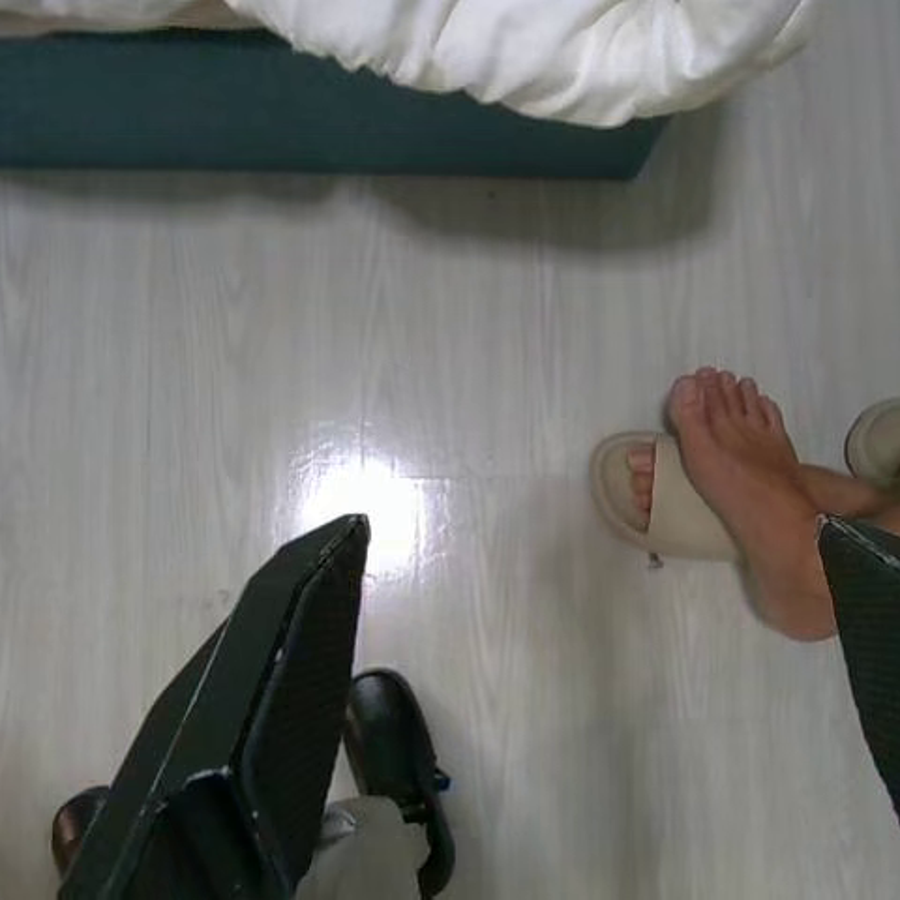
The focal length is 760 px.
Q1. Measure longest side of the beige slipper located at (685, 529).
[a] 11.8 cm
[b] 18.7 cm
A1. a

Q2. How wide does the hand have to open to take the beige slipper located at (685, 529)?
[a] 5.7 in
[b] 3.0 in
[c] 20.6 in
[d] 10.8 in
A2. b

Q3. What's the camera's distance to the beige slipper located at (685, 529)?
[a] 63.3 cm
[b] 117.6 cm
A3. a

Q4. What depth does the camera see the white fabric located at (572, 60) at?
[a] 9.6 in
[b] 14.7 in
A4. b

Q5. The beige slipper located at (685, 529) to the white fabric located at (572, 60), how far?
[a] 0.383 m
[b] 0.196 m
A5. a

